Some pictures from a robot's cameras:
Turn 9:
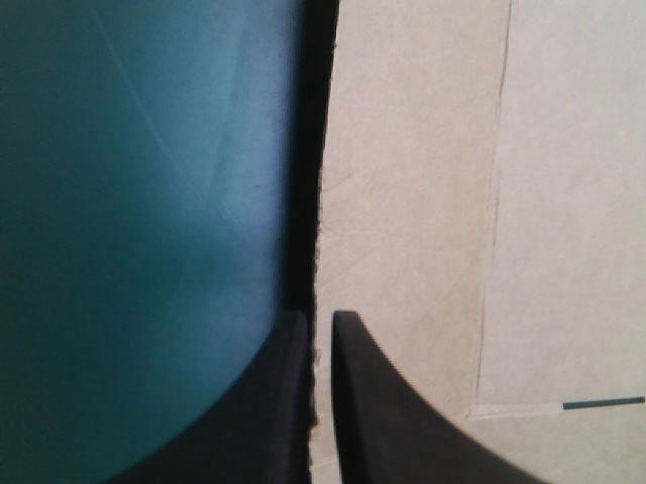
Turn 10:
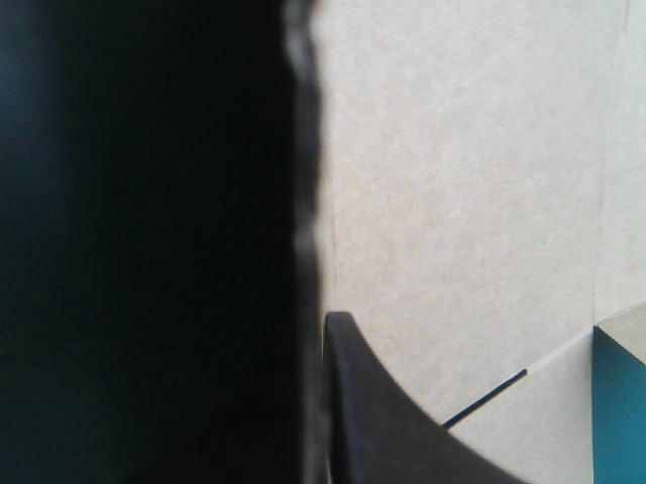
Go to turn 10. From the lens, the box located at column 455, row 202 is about 210 mm away.
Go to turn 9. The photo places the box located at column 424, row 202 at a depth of 236 mm.
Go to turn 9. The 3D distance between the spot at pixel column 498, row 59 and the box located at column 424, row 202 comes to 78 mm.
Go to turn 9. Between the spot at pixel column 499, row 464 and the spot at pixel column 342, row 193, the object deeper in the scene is the spot at pixel column 342, row 193.
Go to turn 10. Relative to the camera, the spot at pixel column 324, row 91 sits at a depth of 168 mm.
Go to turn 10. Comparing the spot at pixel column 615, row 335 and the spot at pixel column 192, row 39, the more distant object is the spot at pixel column 615, row 335.
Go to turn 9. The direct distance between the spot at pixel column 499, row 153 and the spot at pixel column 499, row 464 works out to 205 mm.
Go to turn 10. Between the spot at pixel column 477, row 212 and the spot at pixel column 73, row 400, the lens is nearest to the spot at pixel column 73, row 400.
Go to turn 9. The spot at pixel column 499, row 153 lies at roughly 246 mm from the camera.
